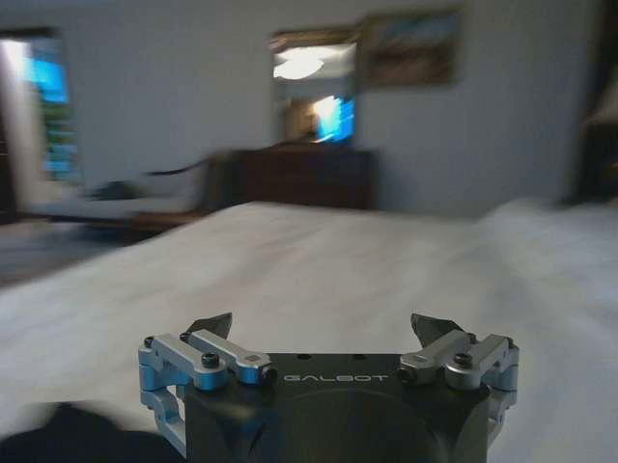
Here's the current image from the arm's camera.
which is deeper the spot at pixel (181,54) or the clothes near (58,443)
I'd go with the spot at pixel (181,54).

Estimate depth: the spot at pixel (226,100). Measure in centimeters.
I'd say 358.4 cm.

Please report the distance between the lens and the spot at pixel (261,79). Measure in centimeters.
346.6 cm or so.

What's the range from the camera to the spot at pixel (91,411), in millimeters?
Roughly 395 mm from the viewpoint.

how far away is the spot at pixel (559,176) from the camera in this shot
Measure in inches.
Looks like 122.4 in.

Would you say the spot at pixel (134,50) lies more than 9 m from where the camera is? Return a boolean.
false

